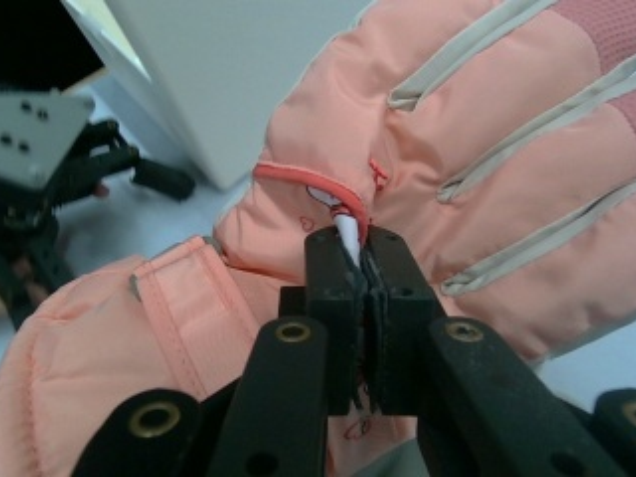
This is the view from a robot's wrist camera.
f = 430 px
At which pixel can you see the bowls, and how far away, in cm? no bowls in this image
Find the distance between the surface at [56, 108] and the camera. 22.0 centimeters
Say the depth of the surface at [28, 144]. 20.5 centimeters
